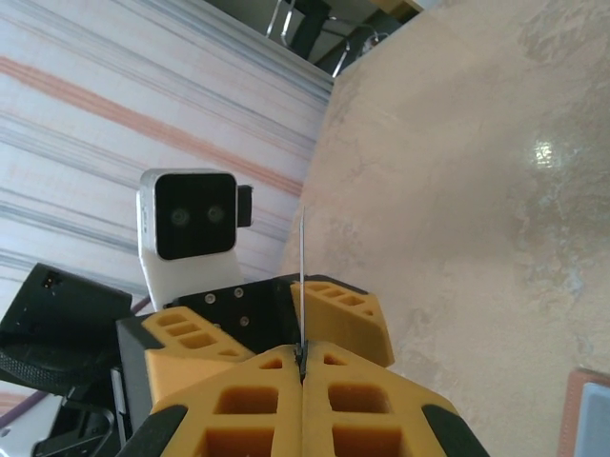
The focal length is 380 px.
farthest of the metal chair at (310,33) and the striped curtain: the metal chair
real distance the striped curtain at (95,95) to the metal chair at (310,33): 88.4 inches
